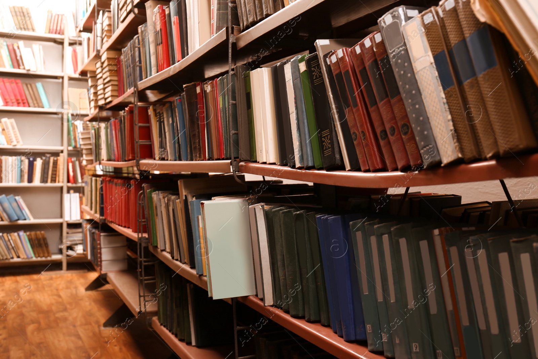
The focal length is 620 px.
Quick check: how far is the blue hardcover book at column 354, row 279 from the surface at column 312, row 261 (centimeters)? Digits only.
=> 12.6
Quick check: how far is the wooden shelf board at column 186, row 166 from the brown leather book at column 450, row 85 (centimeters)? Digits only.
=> 107.7
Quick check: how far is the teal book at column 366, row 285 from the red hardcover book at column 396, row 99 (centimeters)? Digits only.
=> 33.0
